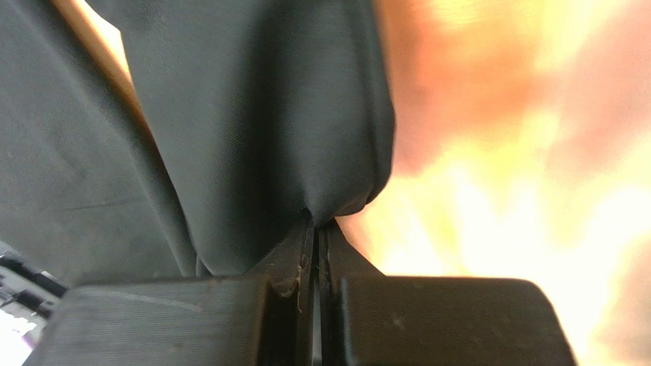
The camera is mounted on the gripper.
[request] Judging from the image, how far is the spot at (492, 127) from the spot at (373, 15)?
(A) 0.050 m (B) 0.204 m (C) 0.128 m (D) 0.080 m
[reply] D
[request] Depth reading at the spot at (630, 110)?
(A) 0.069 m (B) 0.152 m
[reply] B
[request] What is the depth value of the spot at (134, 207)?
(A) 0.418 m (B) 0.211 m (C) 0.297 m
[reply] B
